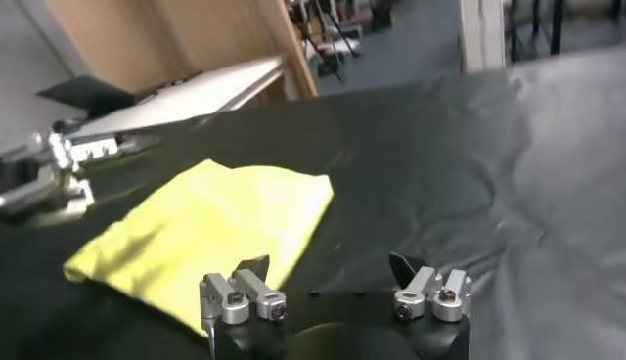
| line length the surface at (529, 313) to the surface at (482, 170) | 15.1 cm |
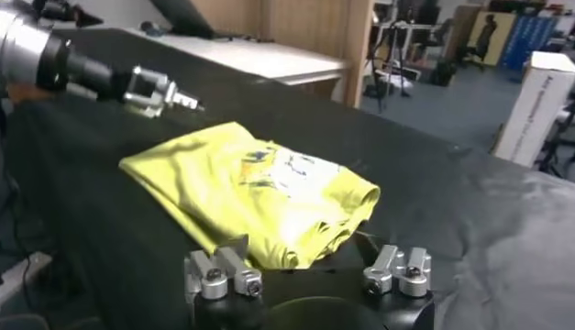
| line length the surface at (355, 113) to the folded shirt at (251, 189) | 43.4 cm |
